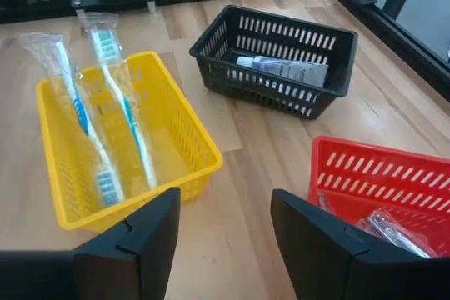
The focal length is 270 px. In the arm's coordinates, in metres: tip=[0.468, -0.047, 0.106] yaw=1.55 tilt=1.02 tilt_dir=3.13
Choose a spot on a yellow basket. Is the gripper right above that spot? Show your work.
Yellow basket: at (185, 153)
Going straight down, the gripper lands at: (221, 272)
Error right in the picture ≈ -0.031 m
Error up in the picture ≈ 0.101 m
Picture right, in the arm's axes = (cos(yaw), sin(yaw)) = (cos(1.55), sin(1.55)) = (0.021, 1.000)
Picture up, in the arm's axes = (-sin(yaw), cos(yaw)) = (-1.000, 0.021)
Move = error right × picture right + error up × picture up = -0.031 × (0.021, 1.000) + 0.101 × (-1.000, 0.021) = (-0.102, -0.029) m
New position = tip + move = (0.468, -0.047) + (-0.102, -0.029) = (0.366, -0.076) m
Length of the move = √((-0.102)² + (-0.029)²) = 0.106 m
Lined up (within 0.02 m)? 0.106 ≥ 0.02, so no
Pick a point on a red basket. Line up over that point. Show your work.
Red basket: at (370, 177)
Going straight down, the gripper lands at: (221, 272)
Error right in the picture ≈ 0.122 m
Error up in the picture ≈ 0.065 m
Picture right, in the arm's axes = (cos(yaw), sin(yaw)) = (cos(1.55), sin(1.55)) = (0.021, 1.000)
Picture up, in the arm's axes = (-sin(yaw), cos(yaw)) = (-1.000, 0.021)
Move = error right × picture right + error up × picture up = 0.122 × (0.021, 1.000) + 0.065 × (-1.000, 0.021) = (-0.062, 0.123) m
New position = tip + move = (0.468, -0.047) + (-0.062, 0.123) = (0.406, 0.076) m
Length of the move = √((-0.062)² + 0.123²) = 0.138 m
Lined up before the move (within 0.02 m)? 0.138 ≥ 0.02, so no
